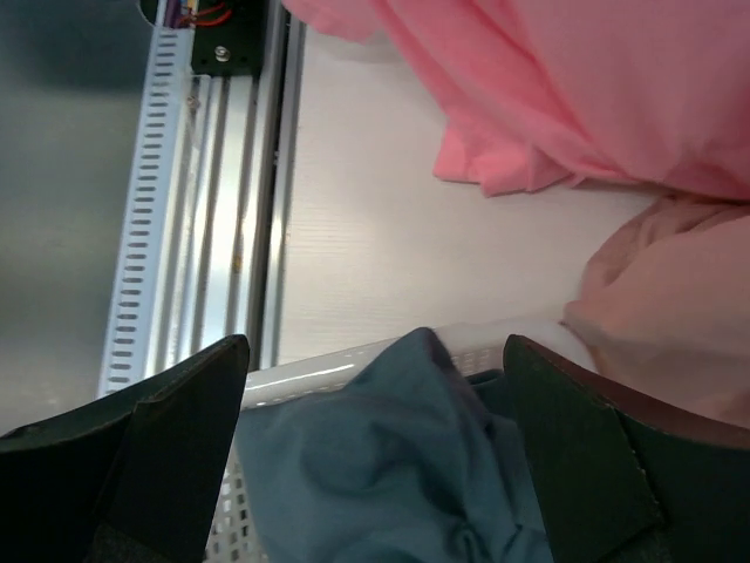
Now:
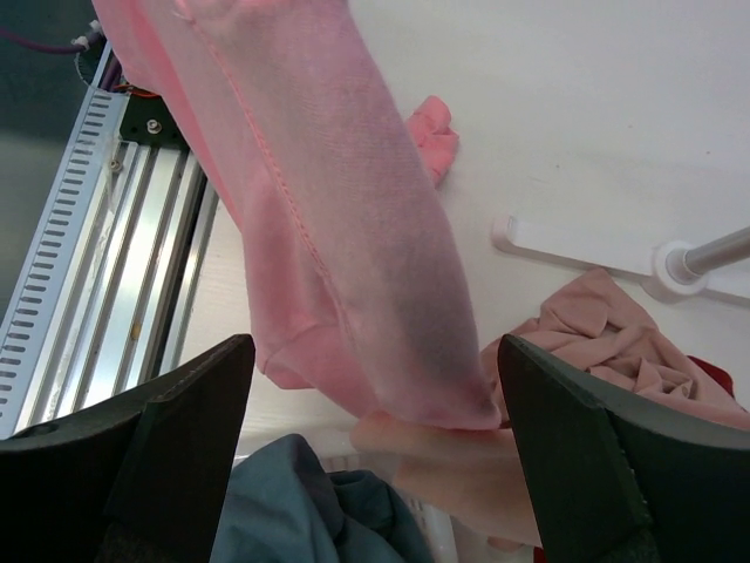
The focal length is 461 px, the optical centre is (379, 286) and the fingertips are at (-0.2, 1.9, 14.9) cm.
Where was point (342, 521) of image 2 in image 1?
[487, 414]
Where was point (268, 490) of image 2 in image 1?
[403, 388]
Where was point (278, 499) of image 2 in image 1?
[416, 394]
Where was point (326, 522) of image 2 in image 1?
[472, 412]
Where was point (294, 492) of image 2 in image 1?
[434, 383]
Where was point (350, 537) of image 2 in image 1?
[498, 430]
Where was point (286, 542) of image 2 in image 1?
[433, 434]
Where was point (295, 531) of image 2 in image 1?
[441, 421]
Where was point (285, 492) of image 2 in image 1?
[423, 385]
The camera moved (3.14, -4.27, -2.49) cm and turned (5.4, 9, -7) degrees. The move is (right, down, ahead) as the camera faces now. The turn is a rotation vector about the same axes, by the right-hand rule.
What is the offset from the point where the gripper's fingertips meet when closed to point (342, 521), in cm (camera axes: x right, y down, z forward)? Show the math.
Same point in image 1: (487, 414)
Lens distortion: small
Corrected for the turn = (487, 414) rotated by (-5.4, -9, 7) degrees = (396, 467)
Shift in x = 396 - 342 = 54 px
Pixels from centre = 396 - 379 = 17 px
Depth = (focal length * move right - pixels from centre * move ahead) / shift = (461 * 3.14 - 17 * (-2.49)) / 54 = (1447.54 - (-42.33)) / 54 = 1489.87 / 54 = 27.6 cm
Right of the camera = (x - centre x) * depth / focal length = (342 - 379) * 27.6 / 461 = -2.2 cm
Down from the camera = (y - centre y) * depth / focal length = (521 - 286) * 27.6 / 461 = 14.1 cm
Offset = (right, down, depth) - fingertips = (-2.2, 14.1, 27.6) - (-0.2, 1.9, 14.9) = (-2.0, 12.2, 12.7) cm
Between the fingers? no
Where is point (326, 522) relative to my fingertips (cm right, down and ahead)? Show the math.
Same point in image 1: (472, 412)
Lens distortion: small
Corrected for the turn = (472, 412) rotated by (-5.4, -9, 7) degrees = (381, 464)
Shift in y = 464 - 522 = -58 px
Pixels from centre = 464 - 286 = 178 px
Depth = (focal length * move down - pixels from centre * move ahead) / shift = (461 * (-4.27) - 178 * (-2.49)) / (-58) = (-1968.47 - (-443.22)) / (-58) = -1525.25 / (-58) = 26.3 cm
Right of the camera: about -3.1 cm
Down from the camera: about 13.6 cm
Offset = (right, down, depth) - fingertips = (-3.1, 13.6, 26.3) - (-0.2, 1.9, 14.9) = (-2.9, 11.7, 11.4) cm
Between the fingers? no
